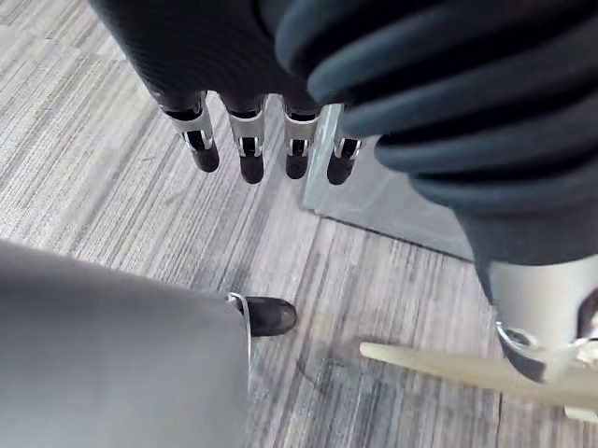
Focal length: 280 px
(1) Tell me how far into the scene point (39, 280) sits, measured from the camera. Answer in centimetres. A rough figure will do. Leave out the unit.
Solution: 8
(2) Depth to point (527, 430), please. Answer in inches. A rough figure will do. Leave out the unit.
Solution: 20
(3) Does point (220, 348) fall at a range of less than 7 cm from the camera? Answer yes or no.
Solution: No
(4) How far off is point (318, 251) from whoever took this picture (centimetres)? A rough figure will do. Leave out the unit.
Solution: 56
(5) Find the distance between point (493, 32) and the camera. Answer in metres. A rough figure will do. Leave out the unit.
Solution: 0.05
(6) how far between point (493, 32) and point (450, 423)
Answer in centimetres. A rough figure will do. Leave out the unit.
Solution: 61
